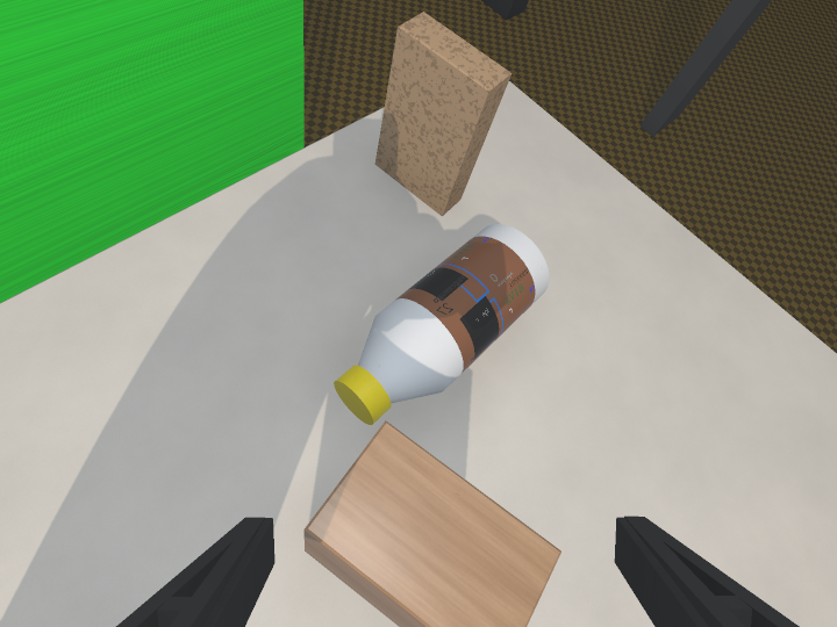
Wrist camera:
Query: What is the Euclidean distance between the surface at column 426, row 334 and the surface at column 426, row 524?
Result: 118 millimetres.
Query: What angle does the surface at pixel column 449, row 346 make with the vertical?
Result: 56°.
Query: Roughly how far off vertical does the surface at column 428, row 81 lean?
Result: 0°.
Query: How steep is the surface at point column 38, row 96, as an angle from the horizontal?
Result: 90°.
